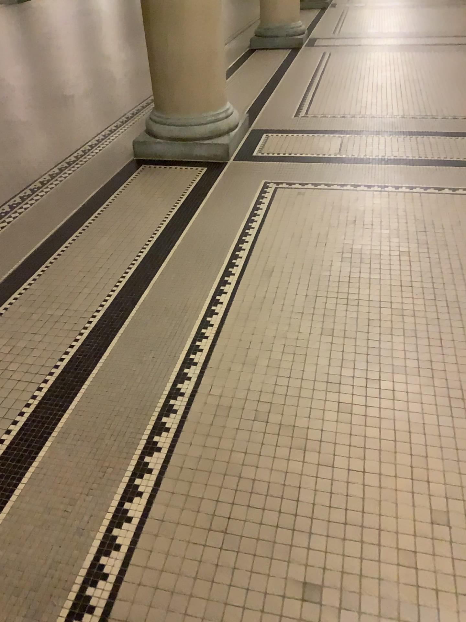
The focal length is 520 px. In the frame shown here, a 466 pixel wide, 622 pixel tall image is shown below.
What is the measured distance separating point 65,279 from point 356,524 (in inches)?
69.2

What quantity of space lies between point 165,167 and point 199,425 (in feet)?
8.11

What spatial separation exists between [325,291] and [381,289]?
25 centimetres

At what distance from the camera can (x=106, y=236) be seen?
286 cm

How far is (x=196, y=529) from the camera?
4.57 ft

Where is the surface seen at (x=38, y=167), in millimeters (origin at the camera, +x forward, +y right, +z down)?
(3887, -1457, -1030)

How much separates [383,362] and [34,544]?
128cm

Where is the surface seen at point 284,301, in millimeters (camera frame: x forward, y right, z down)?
(2252, 227, -13)

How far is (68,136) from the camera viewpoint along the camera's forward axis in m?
4.57

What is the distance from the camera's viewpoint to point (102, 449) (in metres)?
1.63

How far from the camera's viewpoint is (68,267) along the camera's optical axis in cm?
261

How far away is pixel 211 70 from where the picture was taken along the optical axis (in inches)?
140

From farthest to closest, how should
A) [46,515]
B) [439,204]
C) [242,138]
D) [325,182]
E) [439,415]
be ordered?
1. [242,138]
2. [325,182]
3. [439,204]
4. [439,415]
5. [46,515]

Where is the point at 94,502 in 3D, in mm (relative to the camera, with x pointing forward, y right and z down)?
(1472, -392, 567)

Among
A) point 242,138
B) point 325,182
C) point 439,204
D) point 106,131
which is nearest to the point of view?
point 439,204

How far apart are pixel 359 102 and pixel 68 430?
417cm

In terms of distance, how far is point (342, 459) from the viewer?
5.10 ft

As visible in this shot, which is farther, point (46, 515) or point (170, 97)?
point (170, 97)

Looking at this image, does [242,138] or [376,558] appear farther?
[242,138]

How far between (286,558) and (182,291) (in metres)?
1.31

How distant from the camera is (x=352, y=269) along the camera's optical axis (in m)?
2.43

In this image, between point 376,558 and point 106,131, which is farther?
point 106,131

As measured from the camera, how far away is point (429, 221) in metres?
2.79
